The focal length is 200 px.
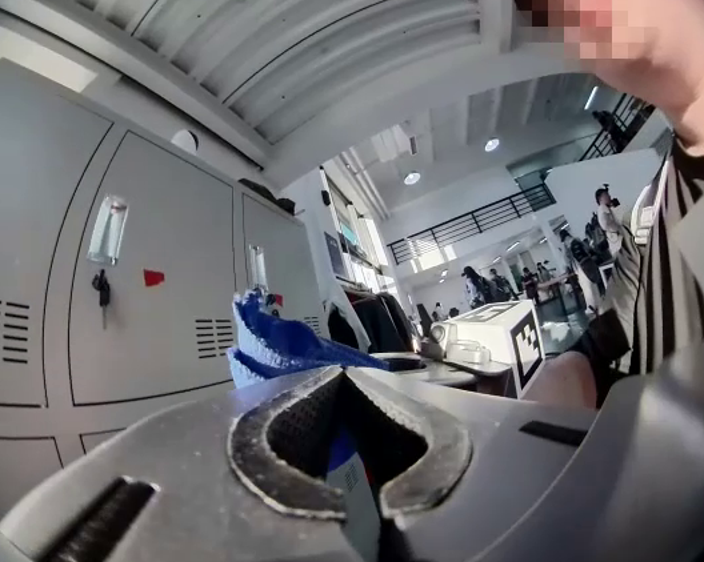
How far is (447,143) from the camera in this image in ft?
15.075

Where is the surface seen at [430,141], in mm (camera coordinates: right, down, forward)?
(2087, -3618, 4443)

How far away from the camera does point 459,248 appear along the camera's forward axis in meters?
5.866

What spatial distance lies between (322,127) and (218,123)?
678 mm

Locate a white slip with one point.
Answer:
(355, 498)

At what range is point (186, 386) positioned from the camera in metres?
0.208

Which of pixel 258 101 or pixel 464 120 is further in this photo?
pixel 464 120

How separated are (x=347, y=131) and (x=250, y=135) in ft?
2.195

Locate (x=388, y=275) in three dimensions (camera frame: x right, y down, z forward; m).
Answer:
(1.050, -0.169, 5.713)

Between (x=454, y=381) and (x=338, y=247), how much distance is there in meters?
2.184

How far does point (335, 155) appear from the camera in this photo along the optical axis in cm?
132.0

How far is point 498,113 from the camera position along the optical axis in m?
3.674

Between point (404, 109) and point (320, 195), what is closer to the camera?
point (404, 109)

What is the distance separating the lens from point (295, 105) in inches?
42.19

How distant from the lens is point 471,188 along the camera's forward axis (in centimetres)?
559.6

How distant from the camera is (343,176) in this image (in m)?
4.209

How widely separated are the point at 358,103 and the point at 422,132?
4269mm

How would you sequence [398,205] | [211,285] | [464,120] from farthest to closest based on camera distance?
[398,205] → [464,120] → [211,285]
